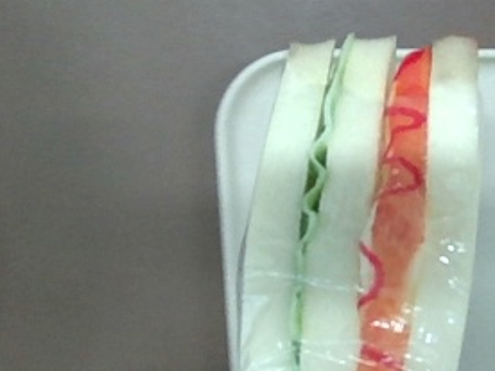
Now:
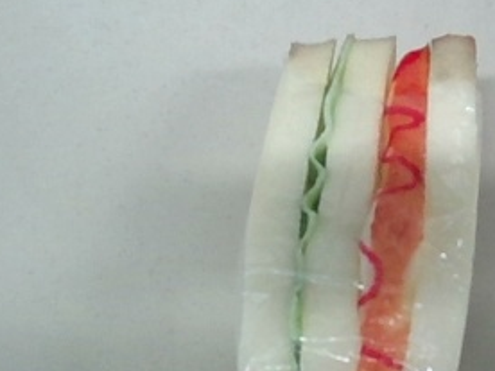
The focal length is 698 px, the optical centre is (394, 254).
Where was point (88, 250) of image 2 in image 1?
hidden
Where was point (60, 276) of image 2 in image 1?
hidden
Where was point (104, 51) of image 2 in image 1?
hidden
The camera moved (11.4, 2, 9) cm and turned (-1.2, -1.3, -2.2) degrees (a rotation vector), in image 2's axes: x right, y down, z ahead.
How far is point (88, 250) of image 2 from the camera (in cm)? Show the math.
In image 1: hidden, so can't triangulate
Estimated depth ≈ 22.3 cm
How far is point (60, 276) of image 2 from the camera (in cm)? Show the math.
In image 1: hidden, so can't triangulate
Estimated depth ≈ 22.5 cm
